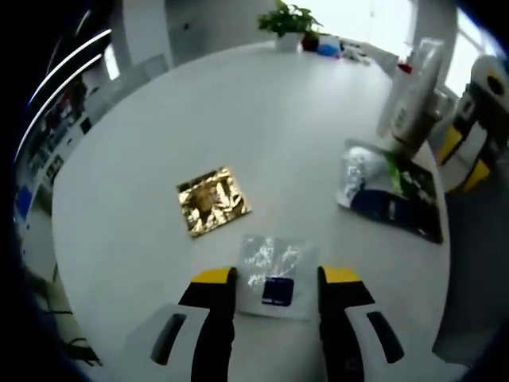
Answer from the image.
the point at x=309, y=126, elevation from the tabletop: 0.0 centimetres
